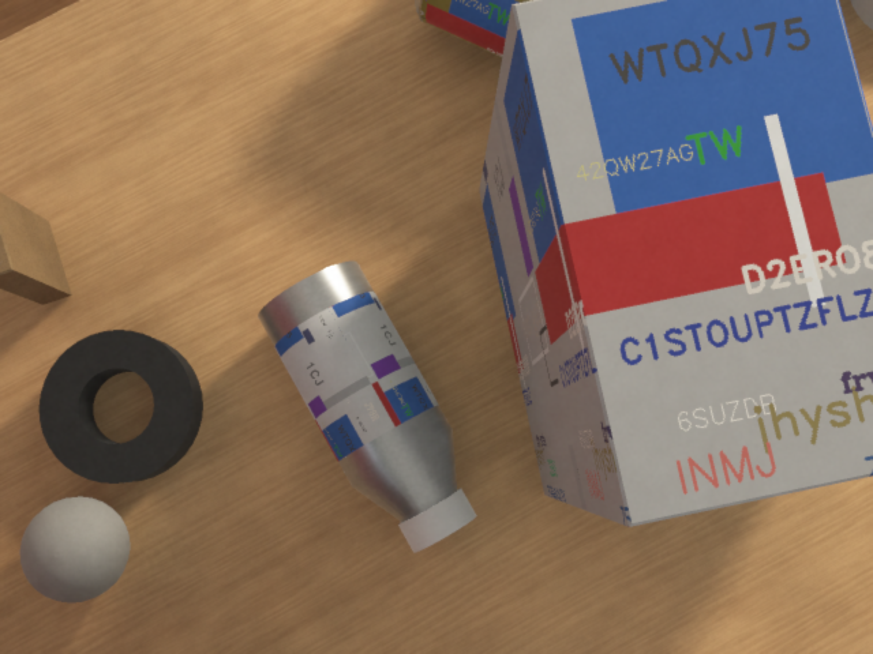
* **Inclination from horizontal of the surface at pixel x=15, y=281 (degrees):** 90
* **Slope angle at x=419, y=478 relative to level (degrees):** 26
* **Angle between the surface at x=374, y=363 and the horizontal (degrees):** 23
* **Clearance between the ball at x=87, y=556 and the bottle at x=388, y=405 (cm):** 9
